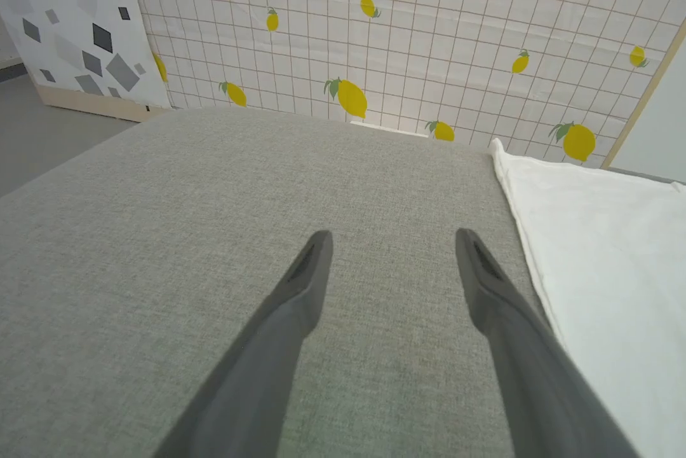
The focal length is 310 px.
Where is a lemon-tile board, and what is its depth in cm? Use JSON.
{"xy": [527, 72], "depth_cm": 70.4}
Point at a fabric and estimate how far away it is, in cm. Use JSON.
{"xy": [657, 256], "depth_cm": 20.9}
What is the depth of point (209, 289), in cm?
16.3
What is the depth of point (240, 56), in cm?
81.2
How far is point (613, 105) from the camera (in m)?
0.707
